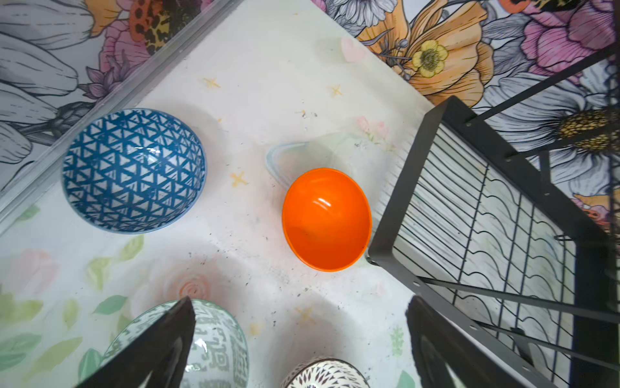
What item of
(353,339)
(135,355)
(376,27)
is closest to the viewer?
(135,355)

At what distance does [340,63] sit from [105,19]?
1.068 feet

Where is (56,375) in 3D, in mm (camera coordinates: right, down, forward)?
(-225, 162, 200)

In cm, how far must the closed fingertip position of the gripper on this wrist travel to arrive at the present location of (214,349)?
19.6

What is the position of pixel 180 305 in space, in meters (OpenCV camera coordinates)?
(-0.048, 0.044, 0.087)

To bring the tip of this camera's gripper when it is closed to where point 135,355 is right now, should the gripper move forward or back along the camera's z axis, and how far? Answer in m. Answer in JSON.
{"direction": "back", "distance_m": 0.029}

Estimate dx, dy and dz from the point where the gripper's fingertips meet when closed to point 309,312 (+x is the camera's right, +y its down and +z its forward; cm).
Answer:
(1.1, 9.9, 18.6)

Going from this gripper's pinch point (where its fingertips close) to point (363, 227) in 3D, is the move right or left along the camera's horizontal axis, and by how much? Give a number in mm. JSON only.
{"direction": "right", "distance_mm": 78}

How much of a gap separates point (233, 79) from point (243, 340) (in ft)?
1.009

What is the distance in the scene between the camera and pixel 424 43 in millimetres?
384

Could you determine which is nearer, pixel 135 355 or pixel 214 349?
pixel 135 355

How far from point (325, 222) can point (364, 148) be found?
5.60 inches

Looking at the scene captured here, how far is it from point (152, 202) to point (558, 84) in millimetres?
593

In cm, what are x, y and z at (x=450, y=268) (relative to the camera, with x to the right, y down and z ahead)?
(23.7, 12.2, 34.6)

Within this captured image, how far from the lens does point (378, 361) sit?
11.47 inches

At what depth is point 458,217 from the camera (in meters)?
0.364

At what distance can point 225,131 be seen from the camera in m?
0.298

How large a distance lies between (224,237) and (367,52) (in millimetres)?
397

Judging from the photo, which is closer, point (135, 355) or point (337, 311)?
point (135, 355)

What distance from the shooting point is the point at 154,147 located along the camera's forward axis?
251 mm

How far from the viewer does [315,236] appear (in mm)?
291

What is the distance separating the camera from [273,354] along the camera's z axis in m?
0.256

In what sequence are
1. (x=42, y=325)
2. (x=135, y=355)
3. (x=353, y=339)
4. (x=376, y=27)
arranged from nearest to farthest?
(x=135, y=355) < (x=42, y=325) < (x=353, y=339) < (x=376, y=27)

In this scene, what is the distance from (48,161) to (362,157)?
423 millimetres

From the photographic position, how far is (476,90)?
40.0 cm

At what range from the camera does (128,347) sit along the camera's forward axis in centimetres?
6.8

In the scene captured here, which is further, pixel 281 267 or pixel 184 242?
pixel 281 267
